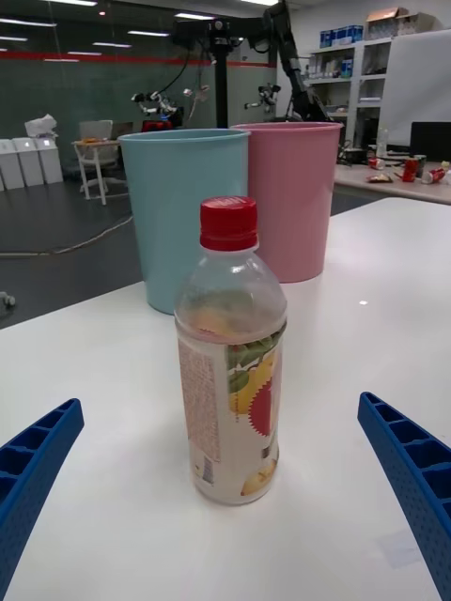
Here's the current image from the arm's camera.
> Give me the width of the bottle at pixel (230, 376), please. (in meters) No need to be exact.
0.06
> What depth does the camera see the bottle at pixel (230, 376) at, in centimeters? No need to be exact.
21
